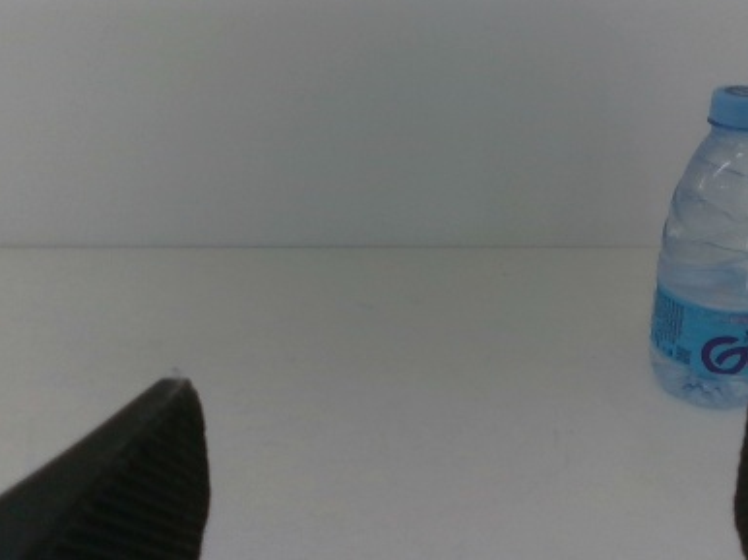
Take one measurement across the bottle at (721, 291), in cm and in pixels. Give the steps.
Actual size ≈ 16.6 cm
Edges: (707, 405), (747, 86)
Apparent size = √((747 - 707)² + (405 - 86)²) = 321 px
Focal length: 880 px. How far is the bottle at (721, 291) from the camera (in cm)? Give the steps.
Distance from the camera = focal length × actual size / apparent size = 880 × 16.6 / 321 = 45.5 cm
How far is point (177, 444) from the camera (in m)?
0.105
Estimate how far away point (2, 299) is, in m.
0.578
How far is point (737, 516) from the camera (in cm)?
12.0
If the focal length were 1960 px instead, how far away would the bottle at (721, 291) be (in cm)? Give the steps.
Distance from the camera = focal length × actual size / apparent size = 1960 × 16.6 / 321 = 101.4 cm
